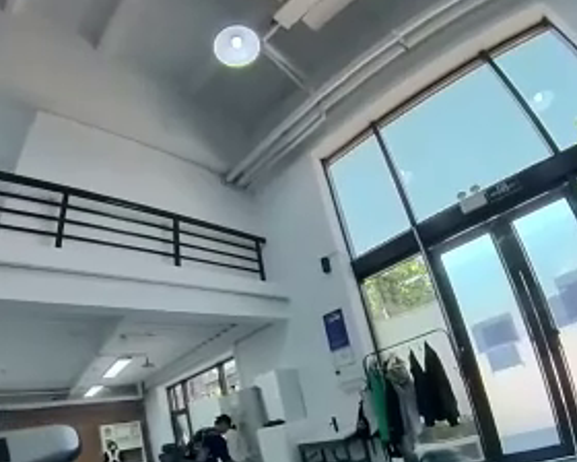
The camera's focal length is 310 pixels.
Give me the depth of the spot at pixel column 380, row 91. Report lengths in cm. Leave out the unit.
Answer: 400.3
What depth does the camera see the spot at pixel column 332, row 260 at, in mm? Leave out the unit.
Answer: 3867
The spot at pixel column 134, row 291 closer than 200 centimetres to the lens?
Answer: Nope.
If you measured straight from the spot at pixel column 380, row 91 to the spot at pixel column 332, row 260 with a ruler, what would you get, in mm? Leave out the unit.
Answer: 2307
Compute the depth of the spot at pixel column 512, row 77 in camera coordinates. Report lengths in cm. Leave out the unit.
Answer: 311.7
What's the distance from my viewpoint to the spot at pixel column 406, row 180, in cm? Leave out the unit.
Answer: 377.3
